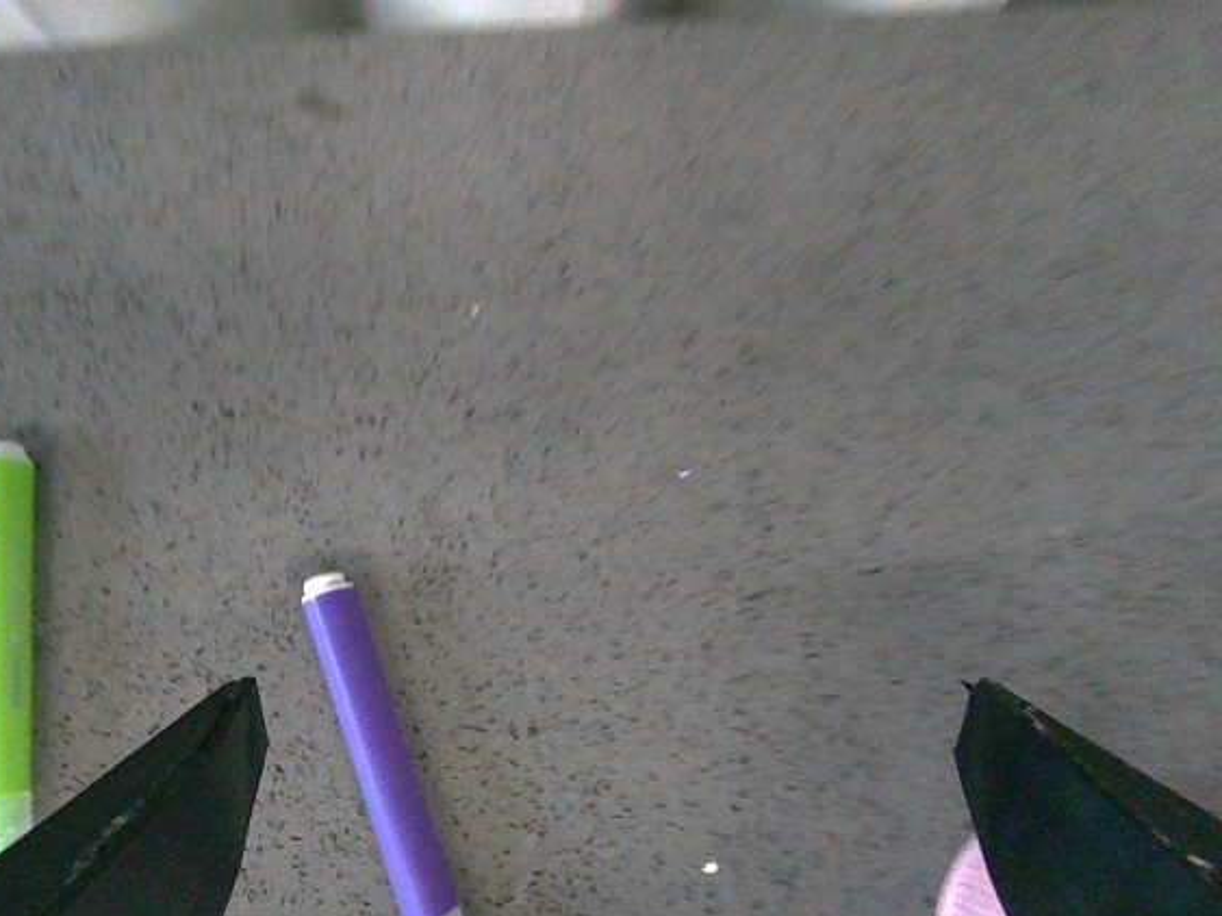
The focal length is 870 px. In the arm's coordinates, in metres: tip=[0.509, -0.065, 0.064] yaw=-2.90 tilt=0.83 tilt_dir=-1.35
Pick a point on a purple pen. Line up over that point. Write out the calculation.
Purple pen: at (424, 888)
Where the gripper would land: (531, 771)
Gap right in the picture: about -0.028 m
Gap up in the picture: about -0.031 m
Picture right, in the arm's axes = (cos(yaw), sin(yaw)) = (cos(-2.90), sin(-2.90)) = (-0.971, -0.239)
Picture up, in the arm's axes = (-sin(yaw), cos(yaw)) = (0.239, -0.971)
Move = gap right * picture right + gap up * picture up = -0.028 * (-0.971, -0.239) + (-0.031) * (0.239, -0.971) = (0.020, 0.037) m
Goal = tip + move = (0.509, -0.065) + (0.020, 0.037) = (0.529, -0.028) m
Length of the move = sqrt(0.020^2 + 0.037^2) = 0.042 m
Lined up to begin with (within 0.02 m)? 0.042 >= 0.02, so no
